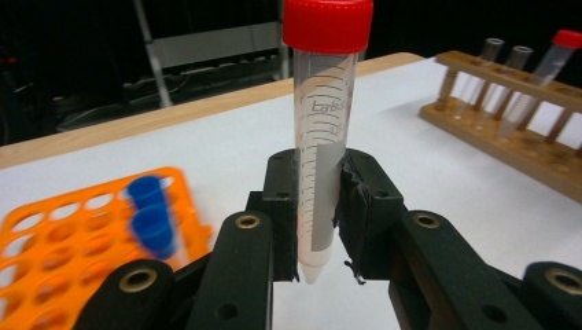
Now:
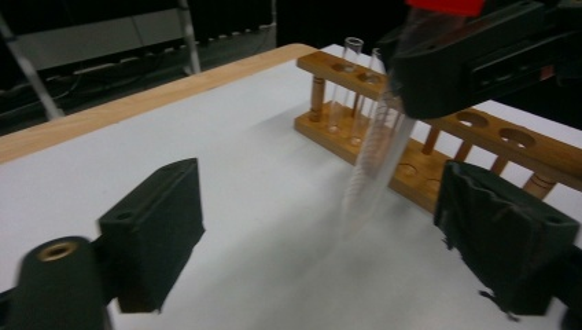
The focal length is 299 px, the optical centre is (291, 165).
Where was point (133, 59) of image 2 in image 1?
[230, 65]
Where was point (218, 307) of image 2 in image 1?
hidden
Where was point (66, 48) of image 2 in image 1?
[185, 51]
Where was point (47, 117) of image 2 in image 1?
[160, 107]
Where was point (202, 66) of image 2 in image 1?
[292, 72]
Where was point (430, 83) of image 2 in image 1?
moved
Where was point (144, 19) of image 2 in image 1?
[248, 30]
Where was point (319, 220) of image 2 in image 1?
[450, 181]
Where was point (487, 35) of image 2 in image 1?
out of view
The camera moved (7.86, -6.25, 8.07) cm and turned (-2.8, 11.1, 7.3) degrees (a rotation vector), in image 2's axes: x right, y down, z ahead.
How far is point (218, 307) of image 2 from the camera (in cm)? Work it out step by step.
Match in image 1: hidden, so can't triangulate
Depth by eye ≈ 19.6 cm
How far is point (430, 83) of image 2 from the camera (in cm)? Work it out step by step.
Match in image 1: it moved, so can't triangulate
Depth by eye ≈ 9.1 cm
